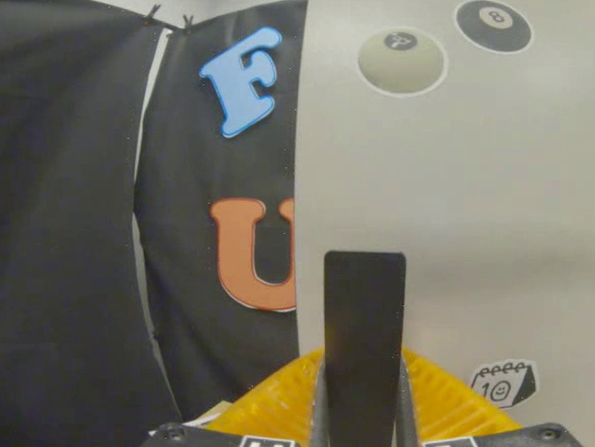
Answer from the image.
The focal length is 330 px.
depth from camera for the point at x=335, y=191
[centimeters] 16.6 centimeters
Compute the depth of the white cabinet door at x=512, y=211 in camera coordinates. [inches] 5.7 inches
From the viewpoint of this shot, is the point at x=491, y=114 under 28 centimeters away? yes
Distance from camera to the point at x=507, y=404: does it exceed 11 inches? no
